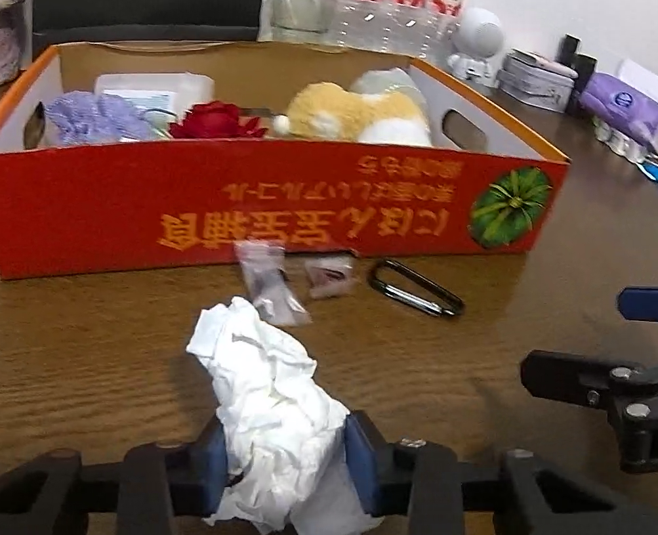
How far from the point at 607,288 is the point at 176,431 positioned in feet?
0.978

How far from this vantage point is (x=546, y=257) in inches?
12.82

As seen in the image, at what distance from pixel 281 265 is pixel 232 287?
26mm

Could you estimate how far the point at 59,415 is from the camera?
0.160 meters

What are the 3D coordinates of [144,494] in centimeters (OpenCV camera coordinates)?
(-3.1, 3.9, 7.3)

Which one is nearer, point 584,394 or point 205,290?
point 584,394

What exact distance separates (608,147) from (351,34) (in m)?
0.422

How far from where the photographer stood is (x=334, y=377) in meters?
0.203

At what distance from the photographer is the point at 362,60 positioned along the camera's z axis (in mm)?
432

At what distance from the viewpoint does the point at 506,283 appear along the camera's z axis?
0.287 metres

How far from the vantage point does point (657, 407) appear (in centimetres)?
12.2

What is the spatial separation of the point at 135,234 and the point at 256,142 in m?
0.071

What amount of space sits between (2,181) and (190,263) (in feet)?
0.335

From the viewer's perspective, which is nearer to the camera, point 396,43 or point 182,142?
point 182,142

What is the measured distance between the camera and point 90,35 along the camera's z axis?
44.6cm

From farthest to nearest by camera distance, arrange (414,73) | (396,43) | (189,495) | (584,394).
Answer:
(396,43)
(414,73)
(584,394)
(189,495)

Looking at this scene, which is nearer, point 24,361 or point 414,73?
point 24,361

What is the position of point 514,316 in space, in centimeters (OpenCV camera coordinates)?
(10.4, 2.6, 26.1)

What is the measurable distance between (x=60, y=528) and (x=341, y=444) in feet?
0.289

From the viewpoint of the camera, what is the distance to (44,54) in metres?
0.300

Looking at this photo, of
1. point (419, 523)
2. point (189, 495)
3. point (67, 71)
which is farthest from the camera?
point (67, 71)

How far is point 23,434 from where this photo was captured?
0.149 meters

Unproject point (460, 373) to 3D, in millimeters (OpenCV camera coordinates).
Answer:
(62, 48, 219)
